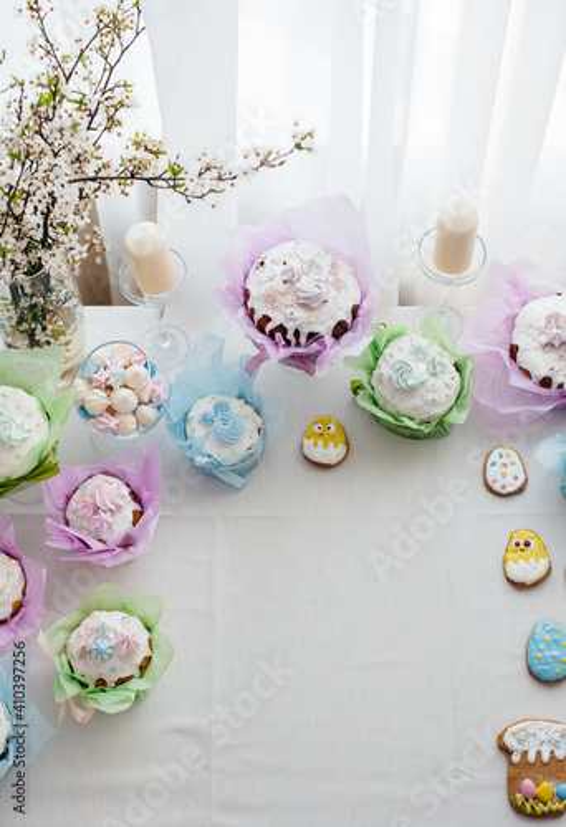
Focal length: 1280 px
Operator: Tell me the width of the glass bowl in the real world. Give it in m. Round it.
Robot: 0.1 meters
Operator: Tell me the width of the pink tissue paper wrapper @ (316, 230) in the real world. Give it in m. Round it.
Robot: 0.2 meters
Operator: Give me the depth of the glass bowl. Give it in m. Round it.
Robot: 1.5 meters
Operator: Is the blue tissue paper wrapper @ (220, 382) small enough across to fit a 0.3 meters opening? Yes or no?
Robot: yes
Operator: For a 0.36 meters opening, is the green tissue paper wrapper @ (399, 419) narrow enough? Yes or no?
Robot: yes
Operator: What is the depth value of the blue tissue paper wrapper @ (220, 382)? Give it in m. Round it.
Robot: 1.6 meters
